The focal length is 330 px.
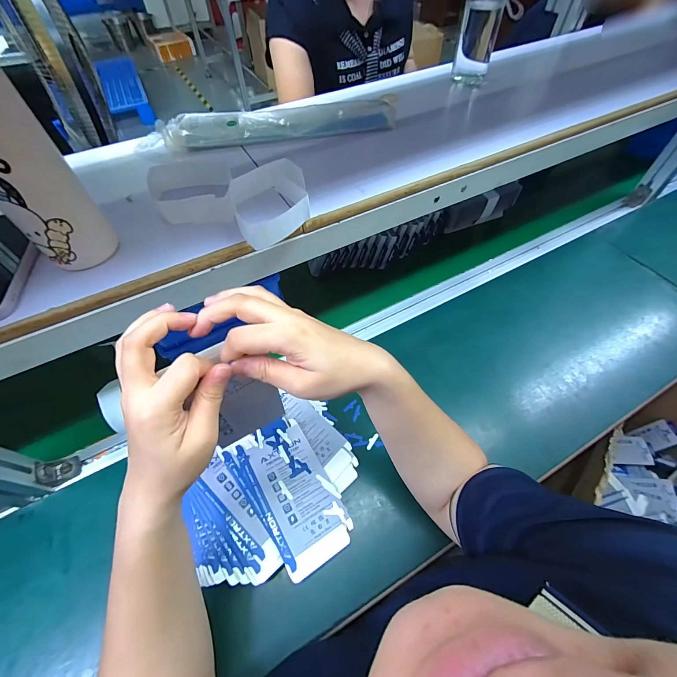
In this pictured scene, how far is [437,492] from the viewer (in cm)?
34.0

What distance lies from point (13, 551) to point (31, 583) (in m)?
0.05

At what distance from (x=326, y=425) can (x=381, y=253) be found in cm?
33.3

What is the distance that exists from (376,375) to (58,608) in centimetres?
44.2

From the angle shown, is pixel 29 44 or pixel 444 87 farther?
pixel 29 44

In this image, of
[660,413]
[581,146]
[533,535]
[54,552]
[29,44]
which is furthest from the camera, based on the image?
[660,413]

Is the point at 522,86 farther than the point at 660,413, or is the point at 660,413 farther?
the point at 660,413

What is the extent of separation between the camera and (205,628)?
30.7cm

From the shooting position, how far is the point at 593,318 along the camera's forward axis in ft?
1.86

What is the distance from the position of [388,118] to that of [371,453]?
484 millimetres

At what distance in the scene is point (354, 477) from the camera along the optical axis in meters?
0.42

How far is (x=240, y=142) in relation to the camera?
464mm

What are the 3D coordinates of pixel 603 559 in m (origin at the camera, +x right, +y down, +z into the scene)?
(0.144, 0.121, 0.179)

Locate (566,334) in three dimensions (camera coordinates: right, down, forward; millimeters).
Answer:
(386, -7, 556)

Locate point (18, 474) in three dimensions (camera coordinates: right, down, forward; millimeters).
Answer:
(-379, 161, 388)

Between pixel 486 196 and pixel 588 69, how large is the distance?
43.0 cm

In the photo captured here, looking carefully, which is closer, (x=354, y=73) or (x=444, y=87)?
(x=444, y=87)

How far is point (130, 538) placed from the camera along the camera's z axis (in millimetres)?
245

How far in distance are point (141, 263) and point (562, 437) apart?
575 mm

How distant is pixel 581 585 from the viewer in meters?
0.17

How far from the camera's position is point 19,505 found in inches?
16.29

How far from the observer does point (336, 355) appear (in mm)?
252

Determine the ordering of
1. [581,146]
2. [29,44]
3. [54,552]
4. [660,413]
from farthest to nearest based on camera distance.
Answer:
[660,413] > [29,44] > [581,146] > [54,552]
